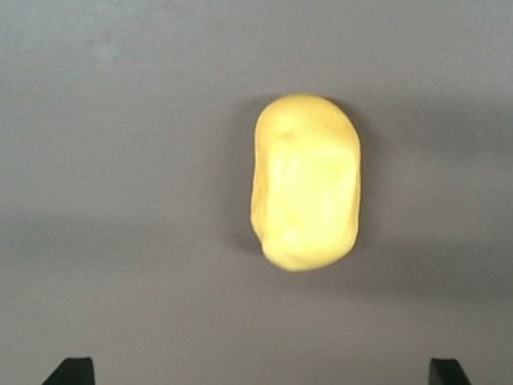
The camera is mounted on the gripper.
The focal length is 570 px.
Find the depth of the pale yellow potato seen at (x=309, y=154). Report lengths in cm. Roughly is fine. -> 27 cm.
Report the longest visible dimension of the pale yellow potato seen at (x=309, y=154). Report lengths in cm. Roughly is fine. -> 9 cm.
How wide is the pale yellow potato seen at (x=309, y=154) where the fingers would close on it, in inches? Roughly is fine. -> 2 in.
